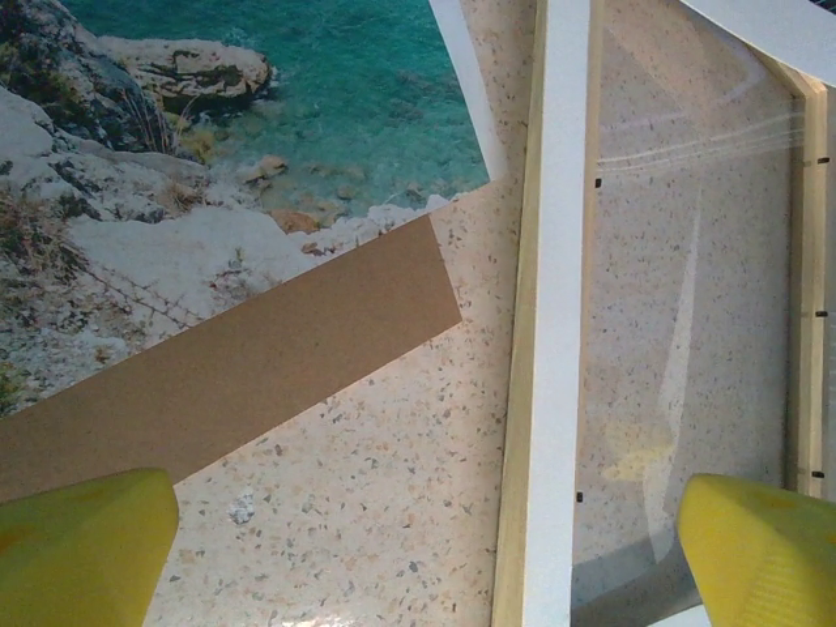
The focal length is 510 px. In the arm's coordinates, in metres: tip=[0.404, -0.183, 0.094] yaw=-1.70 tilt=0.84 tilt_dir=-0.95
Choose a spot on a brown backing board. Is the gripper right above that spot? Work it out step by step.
Brown backing board: at (235, 380)
Where the gripper would land: (265, 437)
Error right in the image ≈ -0.009 m
Error up in the image ≈ 0.017 m
Image right, in the arm's axes = (cos(yaw), sin(yaw)) = (cos(-1.70), sin(-1.70)) = (-0.129, -0.992)
Image up, in the arm's axes = (-sin(yaw), cos(yaw)) = (0.992, -0.129)
Move = error right × image right + error up × image up = -0.009 × (-0.129, -0.992) + 0.017 × (0.992, -0.129) = (0.018, 0.007) m
Target = tip + move = (0.404, -0.183) + (0.018, 0.007) = (0.422, -0.176) m
Distance to move = √(0.018² + 0.007²) = 0.019 m
Lined up (within 0.02 m)? 0.019 < 0.02, so yes
